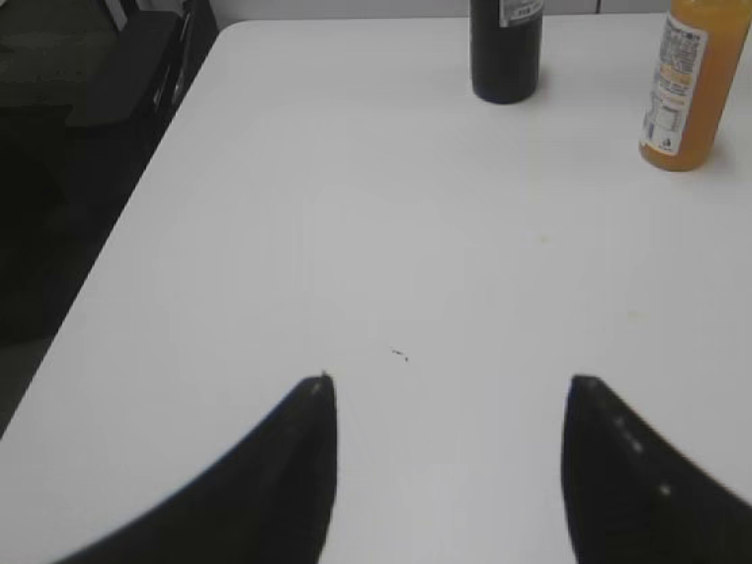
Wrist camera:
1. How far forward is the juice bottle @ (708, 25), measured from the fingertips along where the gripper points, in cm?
34 centimetres.
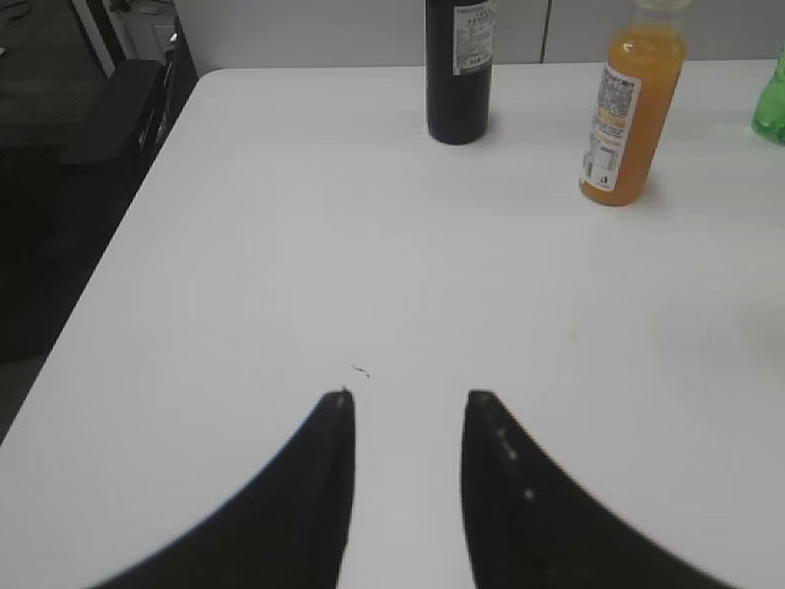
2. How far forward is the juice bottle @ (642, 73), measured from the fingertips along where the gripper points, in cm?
34 centimetres.
